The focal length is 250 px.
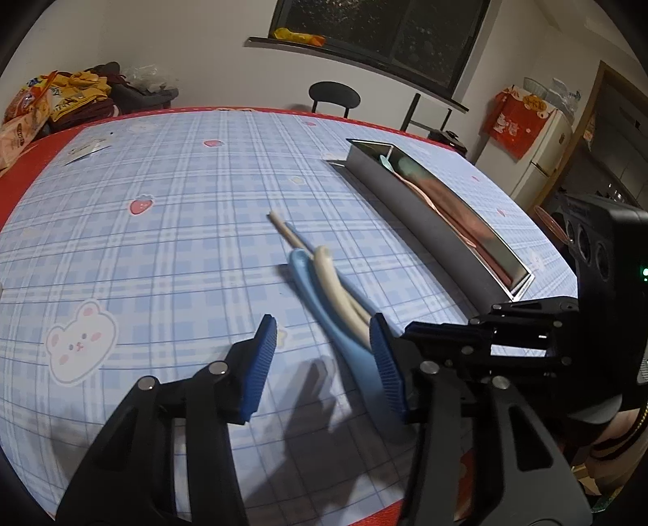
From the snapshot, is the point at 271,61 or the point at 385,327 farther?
the point at 271,61

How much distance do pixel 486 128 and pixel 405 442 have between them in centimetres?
223.1

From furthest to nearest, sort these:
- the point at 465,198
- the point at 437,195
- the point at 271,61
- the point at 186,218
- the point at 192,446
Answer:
1. the point at 271,61
2. the point at 465,198
3. the point at 437,195
4. the point at 186,218
5. the point at 192,446

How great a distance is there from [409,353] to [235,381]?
0.065 meters

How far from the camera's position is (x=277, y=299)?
6.47 inches

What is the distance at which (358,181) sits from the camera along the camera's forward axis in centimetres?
31.6

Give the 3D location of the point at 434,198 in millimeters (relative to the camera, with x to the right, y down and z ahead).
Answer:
(153, -86, 316)

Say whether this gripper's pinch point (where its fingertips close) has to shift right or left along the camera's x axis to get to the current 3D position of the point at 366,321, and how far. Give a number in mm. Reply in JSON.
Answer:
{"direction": "right", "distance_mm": 29}

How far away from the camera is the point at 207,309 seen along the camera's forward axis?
0.472 ft

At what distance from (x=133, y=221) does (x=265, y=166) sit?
168 millimetres

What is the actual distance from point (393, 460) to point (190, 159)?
13.77 inches

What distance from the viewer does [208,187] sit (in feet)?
0.749

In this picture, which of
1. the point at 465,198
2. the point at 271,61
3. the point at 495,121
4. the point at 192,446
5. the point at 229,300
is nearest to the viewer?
the point at 192,446

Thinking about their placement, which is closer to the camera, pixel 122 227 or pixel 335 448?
pixel 335 448

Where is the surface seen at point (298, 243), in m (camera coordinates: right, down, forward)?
(-0.021, -0.013, 0.205)

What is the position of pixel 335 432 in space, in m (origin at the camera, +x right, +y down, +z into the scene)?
(0.006, 0.094, 0.113)

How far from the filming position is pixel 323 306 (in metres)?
0.165

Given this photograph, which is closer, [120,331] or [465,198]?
[120,331]

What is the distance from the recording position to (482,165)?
1.620 m

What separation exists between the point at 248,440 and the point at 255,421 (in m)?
0.012

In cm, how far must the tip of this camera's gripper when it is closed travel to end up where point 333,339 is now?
2.8

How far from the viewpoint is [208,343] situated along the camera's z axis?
5.08 inches

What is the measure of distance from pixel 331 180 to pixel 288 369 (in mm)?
233

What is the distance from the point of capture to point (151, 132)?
297mm

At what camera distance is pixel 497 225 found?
1.251ft

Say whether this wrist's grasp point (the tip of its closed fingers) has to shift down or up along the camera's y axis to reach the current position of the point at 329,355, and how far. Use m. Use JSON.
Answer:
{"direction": "down", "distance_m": 0.024}

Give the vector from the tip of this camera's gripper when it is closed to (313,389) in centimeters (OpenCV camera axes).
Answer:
(-0.6, 3.9, -0.2)
